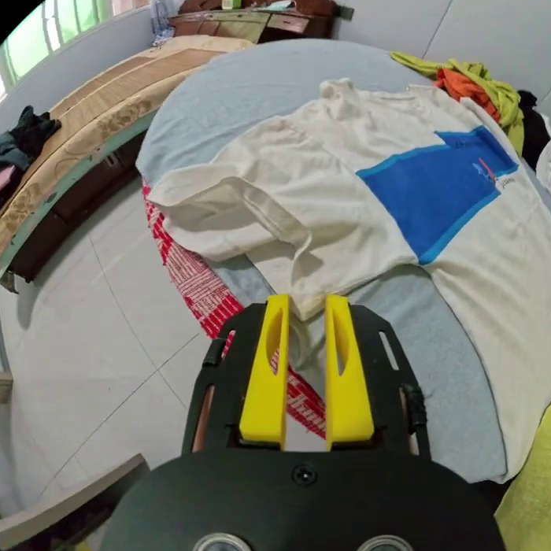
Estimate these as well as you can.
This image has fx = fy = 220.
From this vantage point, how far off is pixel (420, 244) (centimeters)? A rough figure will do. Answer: About 21 centimeters.
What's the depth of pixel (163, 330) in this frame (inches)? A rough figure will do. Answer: About 39 inches.
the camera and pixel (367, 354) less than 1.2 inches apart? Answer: Nope.
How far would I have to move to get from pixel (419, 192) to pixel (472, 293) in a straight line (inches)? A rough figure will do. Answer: About 6 inches.
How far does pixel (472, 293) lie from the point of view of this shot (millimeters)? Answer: About 195 millimeters.
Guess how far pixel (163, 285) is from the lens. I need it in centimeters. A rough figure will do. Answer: About 109 centimeters.
